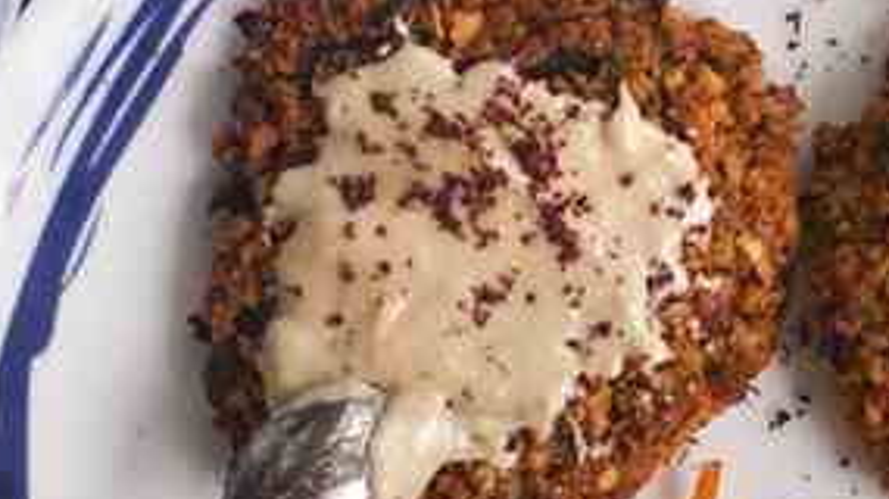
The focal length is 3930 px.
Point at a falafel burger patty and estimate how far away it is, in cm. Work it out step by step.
Pixel: (538, 107)
Endpoints: (263, 1), (731, 400)
Size in the image = √((731 - 263)² + (400 - 1)²) = 615 px
Physical size ≈ 8.1 cm
Distance = focal length · physical size / size in the image = 3930 · 8.1 / 615 = 51.8 cm
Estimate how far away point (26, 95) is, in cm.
51.6
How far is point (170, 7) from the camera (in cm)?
51.9
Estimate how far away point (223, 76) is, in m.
0.522
